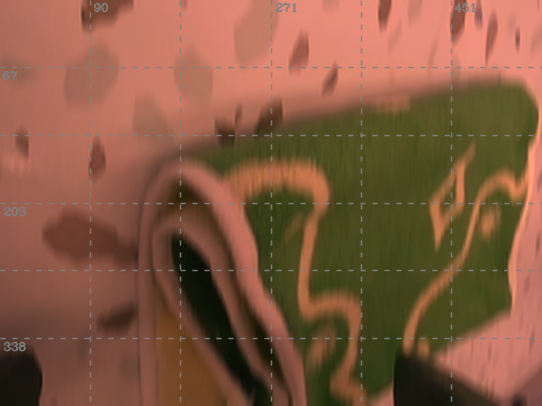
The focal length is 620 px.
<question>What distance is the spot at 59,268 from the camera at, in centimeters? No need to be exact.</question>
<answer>15 centimeters</answer>
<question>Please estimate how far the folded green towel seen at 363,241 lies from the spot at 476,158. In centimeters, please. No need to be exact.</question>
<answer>9 centimeters</answer>
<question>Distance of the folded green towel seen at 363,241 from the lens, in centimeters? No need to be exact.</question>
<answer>22 centimeters</answer>
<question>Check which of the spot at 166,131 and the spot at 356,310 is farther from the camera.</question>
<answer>the spot at 356,310</answer>
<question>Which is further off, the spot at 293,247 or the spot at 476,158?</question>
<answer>the spot at 476,158</answer>
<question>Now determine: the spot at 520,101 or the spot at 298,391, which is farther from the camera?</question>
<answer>the spot at 520,101</answer>
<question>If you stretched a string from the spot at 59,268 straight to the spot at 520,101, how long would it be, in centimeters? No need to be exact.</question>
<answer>24 centimeters</answer>
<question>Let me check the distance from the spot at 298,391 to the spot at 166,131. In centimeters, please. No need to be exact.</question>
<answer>8 centimeters</answer>
